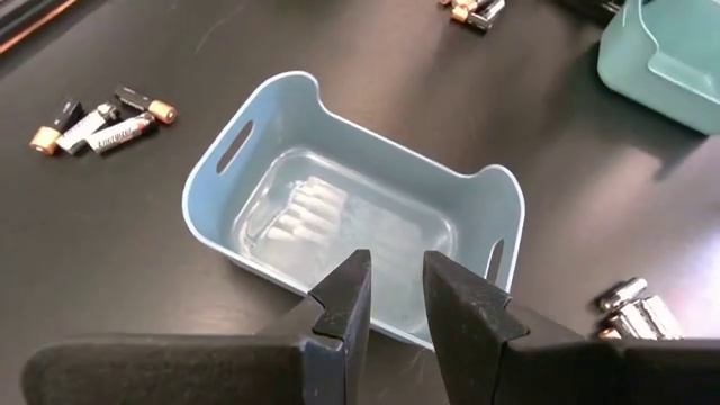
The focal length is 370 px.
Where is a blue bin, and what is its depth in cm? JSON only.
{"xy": [321, 191], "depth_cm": 31.2}
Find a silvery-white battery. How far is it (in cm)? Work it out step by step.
Position in the image: (73, 140)
Endpoints: (63, 148), (113, 106)
Apparent size = √((113 − 63)² + (148 − 106)²) = 65 px
Real size ≈ 4.8 cm
Distance = focal length × real size / apparent size = 370 × 4.8 / 65 = 27.3 cm
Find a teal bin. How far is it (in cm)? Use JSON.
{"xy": [650, 62], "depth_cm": 41.4}
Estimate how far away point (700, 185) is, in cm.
43.3
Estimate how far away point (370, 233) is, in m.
0.306
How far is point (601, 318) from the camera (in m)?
0.327
